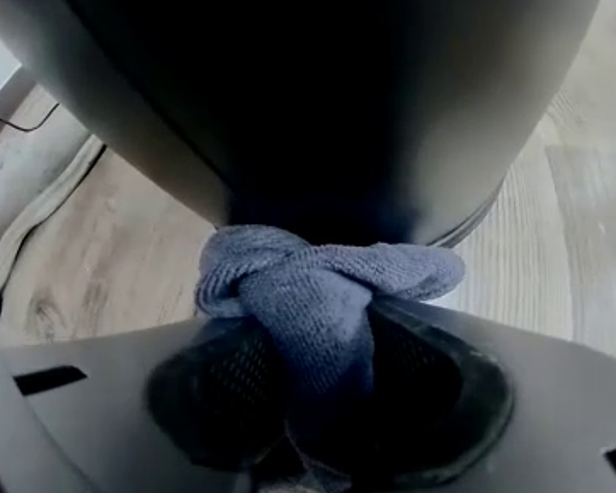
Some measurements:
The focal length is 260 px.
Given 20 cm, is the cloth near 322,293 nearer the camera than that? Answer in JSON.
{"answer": true}

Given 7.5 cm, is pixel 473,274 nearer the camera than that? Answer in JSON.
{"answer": false}

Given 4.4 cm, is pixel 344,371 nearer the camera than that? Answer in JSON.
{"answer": false}

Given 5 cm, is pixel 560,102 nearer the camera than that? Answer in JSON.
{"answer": false}

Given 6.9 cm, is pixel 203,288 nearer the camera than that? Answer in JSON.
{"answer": false}

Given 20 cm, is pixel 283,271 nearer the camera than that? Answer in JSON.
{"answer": true}

